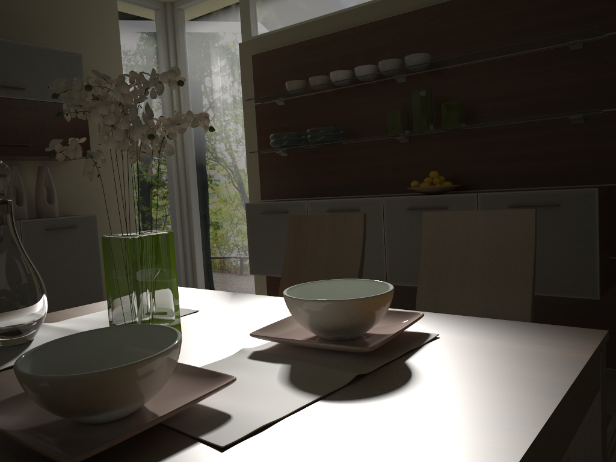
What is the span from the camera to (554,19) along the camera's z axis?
9.93 feet

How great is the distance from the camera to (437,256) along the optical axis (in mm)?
1732

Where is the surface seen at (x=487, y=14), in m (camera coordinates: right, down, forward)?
(1.09, -1.32, 3.25)

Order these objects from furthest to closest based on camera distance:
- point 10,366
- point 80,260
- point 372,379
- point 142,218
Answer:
point 142,218 → point 80,260 → point 10,366 → point 372,379

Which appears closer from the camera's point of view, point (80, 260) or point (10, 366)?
point (10, 366)

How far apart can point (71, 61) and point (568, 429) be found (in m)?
4.13

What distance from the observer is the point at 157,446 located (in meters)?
0.70

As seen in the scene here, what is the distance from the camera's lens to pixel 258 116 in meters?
4.46

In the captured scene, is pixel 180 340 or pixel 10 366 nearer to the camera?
pixel 180 340

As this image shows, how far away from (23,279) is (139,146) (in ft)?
1.34

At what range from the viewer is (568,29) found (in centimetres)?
299

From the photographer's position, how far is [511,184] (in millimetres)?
3262

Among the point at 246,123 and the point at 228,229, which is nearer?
the point at 246,123

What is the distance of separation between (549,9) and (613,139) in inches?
32.4

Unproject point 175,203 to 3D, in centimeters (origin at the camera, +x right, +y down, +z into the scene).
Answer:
(-131, -28, 528)

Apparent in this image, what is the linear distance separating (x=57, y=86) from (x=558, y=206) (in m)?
2.47

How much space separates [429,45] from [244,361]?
3020mm

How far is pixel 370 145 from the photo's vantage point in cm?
384

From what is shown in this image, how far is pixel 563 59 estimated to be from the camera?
3017mm

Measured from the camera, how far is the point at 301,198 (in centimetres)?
427

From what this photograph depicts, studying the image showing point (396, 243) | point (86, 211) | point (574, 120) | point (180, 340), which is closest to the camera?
point (180, 340)

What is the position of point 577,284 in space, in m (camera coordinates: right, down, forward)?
(1.40, 0.28, 2.77)

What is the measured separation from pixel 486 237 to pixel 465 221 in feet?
0.29
